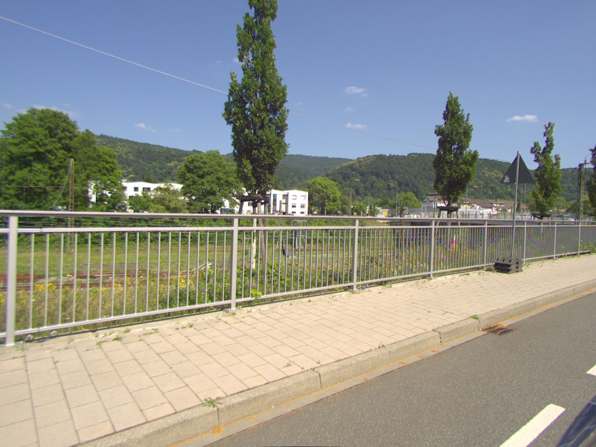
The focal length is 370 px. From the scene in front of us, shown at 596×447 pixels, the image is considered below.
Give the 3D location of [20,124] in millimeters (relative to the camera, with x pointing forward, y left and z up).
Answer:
(67019, 49845, 17047)

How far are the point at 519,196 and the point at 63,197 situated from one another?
80.5m

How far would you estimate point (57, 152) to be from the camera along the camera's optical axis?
231 feet

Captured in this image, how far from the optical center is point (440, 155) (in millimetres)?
11777

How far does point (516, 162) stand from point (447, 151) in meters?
2.33

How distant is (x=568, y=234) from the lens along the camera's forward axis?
13181mm

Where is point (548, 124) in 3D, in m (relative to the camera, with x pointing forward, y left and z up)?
(16.04, -11.01, 4.16)

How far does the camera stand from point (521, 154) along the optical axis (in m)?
9.40

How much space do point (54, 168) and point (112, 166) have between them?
10155 mm

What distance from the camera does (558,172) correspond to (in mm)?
15566

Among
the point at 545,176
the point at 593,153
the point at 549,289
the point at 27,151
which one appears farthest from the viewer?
the point at 27,151

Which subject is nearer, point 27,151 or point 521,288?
point 521,288

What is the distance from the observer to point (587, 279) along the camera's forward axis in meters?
8.52

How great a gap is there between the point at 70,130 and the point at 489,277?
275 ft

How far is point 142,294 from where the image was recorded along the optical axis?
35702 mm

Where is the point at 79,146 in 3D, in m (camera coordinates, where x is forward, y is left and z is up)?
(72.32, 42.32, 14.44)

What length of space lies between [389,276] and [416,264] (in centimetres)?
189

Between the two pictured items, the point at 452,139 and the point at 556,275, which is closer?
the point at 556,275

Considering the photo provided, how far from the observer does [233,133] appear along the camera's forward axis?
7.32 metres

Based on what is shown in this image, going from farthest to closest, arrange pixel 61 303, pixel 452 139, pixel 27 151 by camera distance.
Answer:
pixel 27 151 → pixel 61 303 → pixel 452 139

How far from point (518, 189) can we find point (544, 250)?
12.8ft

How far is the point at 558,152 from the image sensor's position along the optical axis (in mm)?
15814

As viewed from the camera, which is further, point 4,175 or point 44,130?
point 44,130
